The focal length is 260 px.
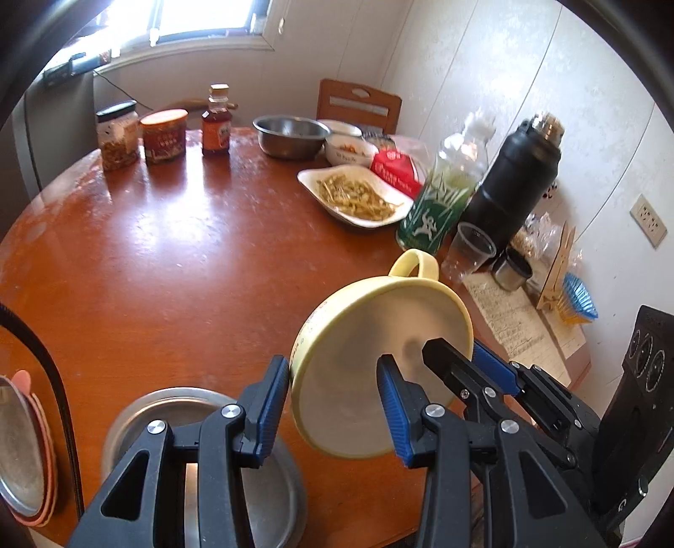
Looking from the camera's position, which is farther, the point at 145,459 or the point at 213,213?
the point at 213,213

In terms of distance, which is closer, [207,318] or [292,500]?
[292,500]

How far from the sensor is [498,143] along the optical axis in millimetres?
622

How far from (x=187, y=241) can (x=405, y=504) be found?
373mm

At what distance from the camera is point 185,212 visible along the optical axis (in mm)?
315

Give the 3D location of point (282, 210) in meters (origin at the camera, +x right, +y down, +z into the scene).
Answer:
(-0.078, -0.124, 0.363)

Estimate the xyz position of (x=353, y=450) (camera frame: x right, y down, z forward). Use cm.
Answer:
(1.0, 8.7, 12.5)

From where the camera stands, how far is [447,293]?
12.9cm

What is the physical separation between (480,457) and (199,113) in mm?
1412

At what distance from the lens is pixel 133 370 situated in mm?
177

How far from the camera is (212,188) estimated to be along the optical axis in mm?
363

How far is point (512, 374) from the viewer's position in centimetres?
12.6

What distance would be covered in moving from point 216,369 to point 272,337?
0.063m

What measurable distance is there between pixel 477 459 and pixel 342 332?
0.301 ft

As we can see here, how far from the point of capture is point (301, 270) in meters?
0.300

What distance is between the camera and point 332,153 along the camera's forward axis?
1.447ft
